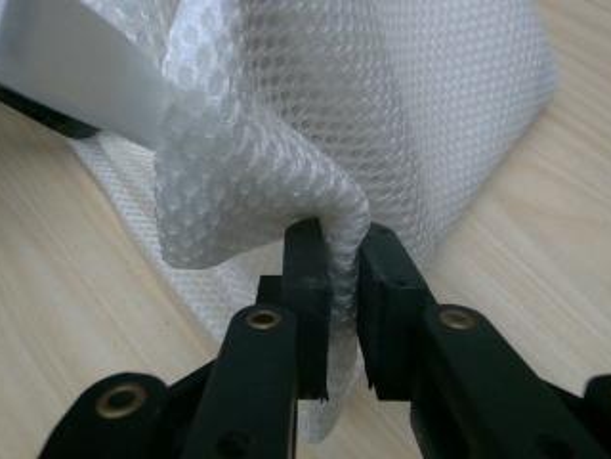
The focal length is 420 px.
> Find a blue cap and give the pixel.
Can't see any blue cap
> I'm wondering how far pixel <499, 125> is from the cloth at <279, 144>. (Unit: mm) A rough figure will do.
Approximately 131 millimetres
> Is pixel <184, 297> farther from the camera than pixel <365, 148>?
Yes
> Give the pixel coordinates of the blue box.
Not in frame
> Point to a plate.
No plate in view
